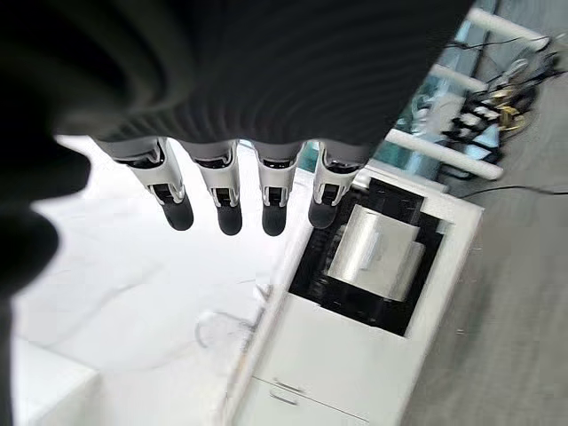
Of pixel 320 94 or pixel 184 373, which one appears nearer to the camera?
pixel 320 94

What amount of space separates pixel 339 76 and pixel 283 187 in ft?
0.256

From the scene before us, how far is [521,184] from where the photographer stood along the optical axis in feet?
3.583

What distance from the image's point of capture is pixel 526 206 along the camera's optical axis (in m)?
1.028

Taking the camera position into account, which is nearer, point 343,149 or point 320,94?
point 320,94

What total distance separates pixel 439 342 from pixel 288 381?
2.162ft

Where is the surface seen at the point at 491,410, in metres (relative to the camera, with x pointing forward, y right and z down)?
(0.874, 0.697, 0.575)

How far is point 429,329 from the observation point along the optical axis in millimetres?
1192

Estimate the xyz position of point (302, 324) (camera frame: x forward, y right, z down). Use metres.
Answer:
(1.205, 0.139, 0.416)

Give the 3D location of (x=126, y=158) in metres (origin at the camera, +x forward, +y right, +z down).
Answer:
(0.100, -0.051, -0.025)

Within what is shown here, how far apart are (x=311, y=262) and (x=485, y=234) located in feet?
2.420

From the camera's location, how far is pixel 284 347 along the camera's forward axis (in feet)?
3.952

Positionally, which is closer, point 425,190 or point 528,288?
point 528,288

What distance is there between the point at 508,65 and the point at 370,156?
2.006 metres

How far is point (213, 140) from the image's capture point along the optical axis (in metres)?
0.078

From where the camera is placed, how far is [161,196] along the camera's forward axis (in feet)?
0.454

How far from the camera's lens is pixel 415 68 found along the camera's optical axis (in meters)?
0.062

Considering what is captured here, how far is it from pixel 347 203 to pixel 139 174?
3.746ft

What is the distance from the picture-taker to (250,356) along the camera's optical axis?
4.780 ft

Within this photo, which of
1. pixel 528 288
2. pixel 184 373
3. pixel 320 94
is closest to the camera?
pixel 320 94

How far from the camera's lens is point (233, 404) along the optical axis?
132.6 centimetres

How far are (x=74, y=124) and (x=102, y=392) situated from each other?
2.004 meters

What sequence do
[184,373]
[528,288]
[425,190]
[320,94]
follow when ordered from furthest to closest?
[184,373] > [425,190] > [528,288] > [320,94]
